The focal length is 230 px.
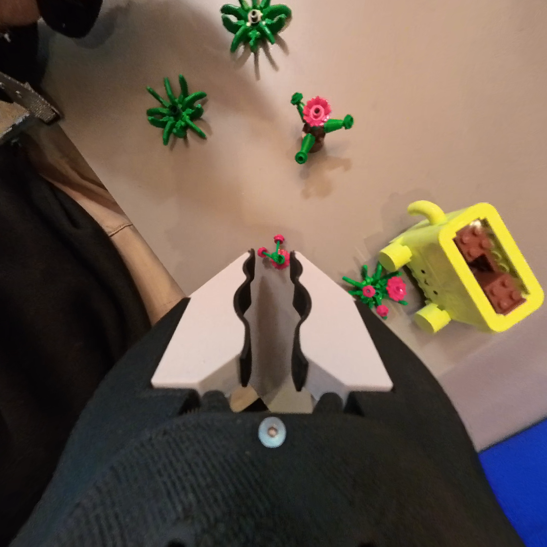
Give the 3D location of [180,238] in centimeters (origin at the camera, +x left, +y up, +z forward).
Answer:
(7.3, 2.7, 18.1)

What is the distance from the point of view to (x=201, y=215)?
17.7cm

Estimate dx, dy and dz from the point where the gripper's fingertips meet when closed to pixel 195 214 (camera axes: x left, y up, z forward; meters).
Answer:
(0.060, 0.031, 0.025)

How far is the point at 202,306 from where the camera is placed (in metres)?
0.089

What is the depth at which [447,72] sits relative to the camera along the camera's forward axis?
147 millimetres

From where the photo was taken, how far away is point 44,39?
6.79 inches

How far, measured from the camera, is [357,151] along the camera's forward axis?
0.159 m

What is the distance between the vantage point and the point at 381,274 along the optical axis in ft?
0.546

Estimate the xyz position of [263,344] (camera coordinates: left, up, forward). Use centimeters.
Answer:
(0.8, -5.7, 18.4)

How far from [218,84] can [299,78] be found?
5.7 cm

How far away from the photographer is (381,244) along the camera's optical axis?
16.5 centimetres

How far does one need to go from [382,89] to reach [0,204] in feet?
0.919

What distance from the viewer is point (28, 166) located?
8.02 inches

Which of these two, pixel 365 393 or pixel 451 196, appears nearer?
pixel 365 393

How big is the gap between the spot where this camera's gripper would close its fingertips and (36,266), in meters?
0.168

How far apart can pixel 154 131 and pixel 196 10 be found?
85mm

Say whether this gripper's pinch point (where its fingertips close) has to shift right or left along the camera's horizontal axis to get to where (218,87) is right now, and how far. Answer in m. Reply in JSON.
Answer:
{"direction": "left", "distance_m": 0.039}

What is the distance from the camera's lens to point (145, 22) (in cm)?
16.3

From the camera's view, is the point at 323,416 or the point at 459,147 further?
the point at 459,147

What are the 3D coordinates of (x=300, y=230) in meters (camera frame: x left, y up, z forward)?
(-0.020, 0.032, 0.170)

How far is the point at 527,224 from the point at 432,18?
146mm

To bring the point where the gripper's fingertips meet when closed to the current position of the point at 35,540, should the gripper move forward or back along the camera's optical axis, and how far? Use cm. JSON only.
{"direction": "back", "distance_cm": 11.3}

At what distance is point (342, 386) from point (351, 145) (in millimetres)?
158

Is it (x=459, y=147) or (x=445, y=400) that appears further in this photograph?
(x=459, y=147)

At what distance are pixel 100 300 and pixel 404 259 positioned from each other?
0.744ft
